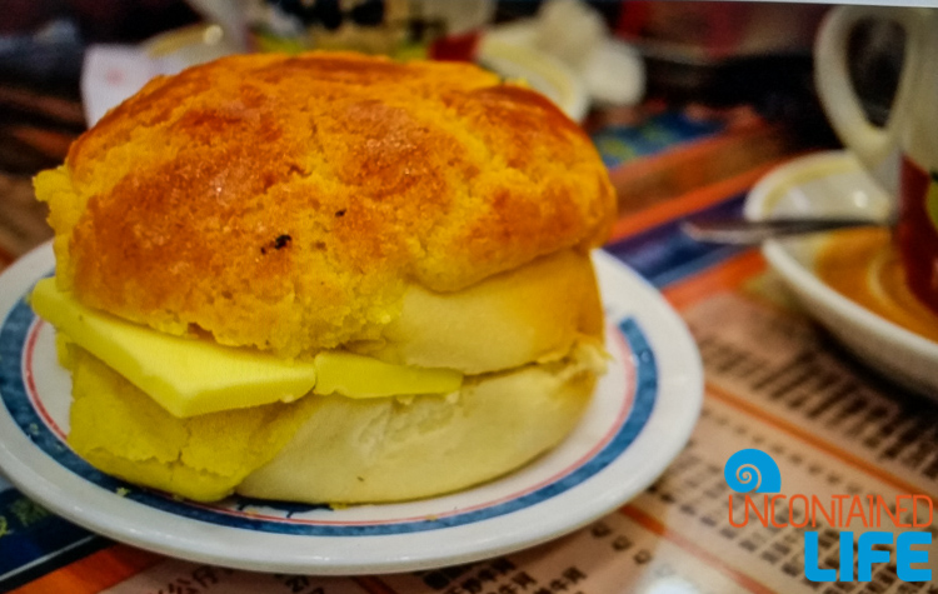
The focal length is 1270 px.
How much jaw opening does the baked goods require? Answer in a sentence.
Answer:
The baked goods is approximately 10.7 centimeters in width.
Looking at this picture, how long is the yellow butter at (225, 365)? Answer in a sentence.
Answer:
A ruler laid along the yellow butter at (225, 365) would read about 7.9 centimeters.
Say which is nearer to the lens: the metal spoon or the bun bottom half at (334, 437). Answer in a sentence.
Answer:
Measured from the camera, the closer of the metal spoon and the bun bottom half at (334, 437) is the bun bottom half.
What length does the bun bottom half at (334, 437) have? Answer in a sentence.
Answer:
The longest side of the bun bottom half at (334, 437) is approximately 9.9 centimeters.
